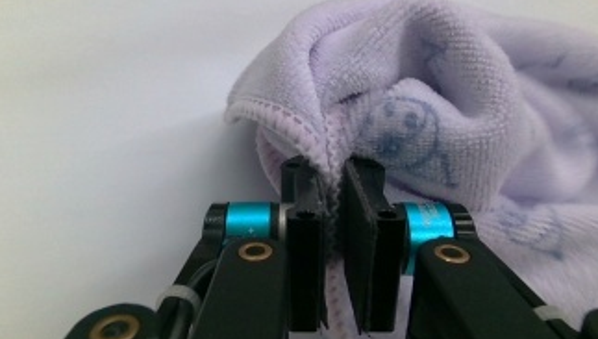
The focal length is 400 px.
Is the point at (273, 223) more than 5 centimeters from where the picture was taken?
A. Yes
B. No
A
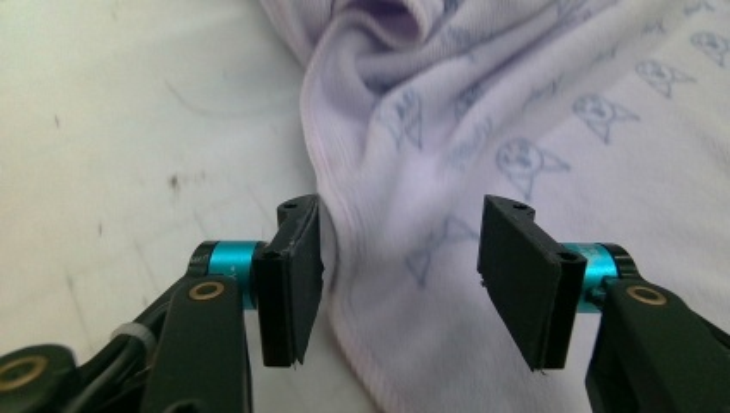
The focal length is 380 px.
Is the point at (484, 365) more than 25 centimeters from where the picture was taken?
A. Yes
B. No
B
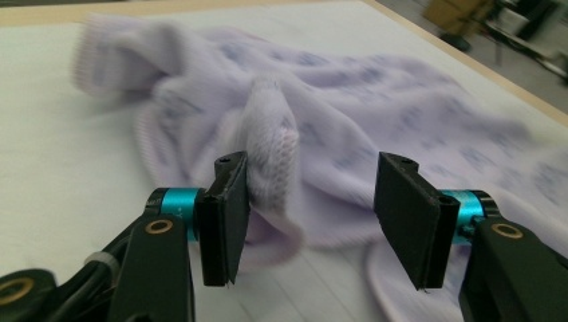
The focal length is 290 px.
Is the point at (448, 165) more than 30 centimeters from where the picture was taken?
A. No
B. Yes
A
